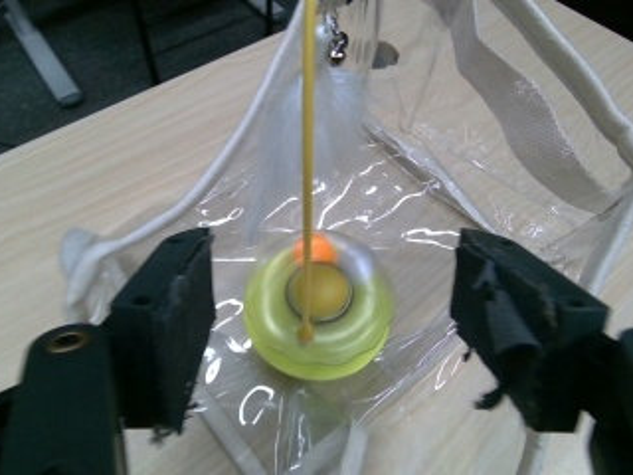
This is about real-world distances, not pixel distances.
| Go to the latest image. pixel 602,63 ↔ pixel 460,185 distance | 259 millimeters |
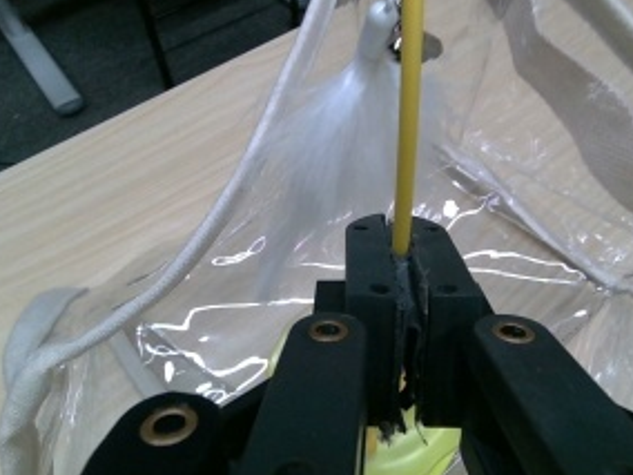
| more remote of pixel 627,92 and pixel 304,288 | pixel 627,92 |
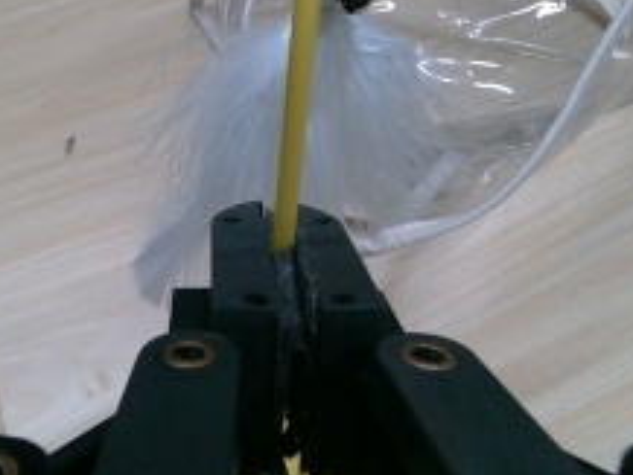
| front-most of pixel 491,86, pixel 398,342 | pixel 398,342 |
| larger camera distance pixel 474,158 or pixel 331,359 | pixel 474,158 |
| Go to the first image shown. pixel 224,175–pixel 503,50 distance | 334 millimeters |
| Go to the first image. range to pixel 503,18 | 497 millimeters |
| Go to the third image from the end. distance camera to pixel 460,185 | 354 millimeters |
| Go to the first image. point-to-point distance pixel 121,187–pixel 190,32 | 1357 millimeters |
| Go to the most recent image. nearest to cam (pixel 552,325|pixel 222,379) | pixel 222,379 |
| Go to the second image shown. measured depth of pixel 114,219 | 332 millimeters |
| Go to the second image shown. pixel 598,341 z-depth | 274 millimeters |
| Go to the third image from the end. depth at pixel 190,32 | 1480 millimeters |
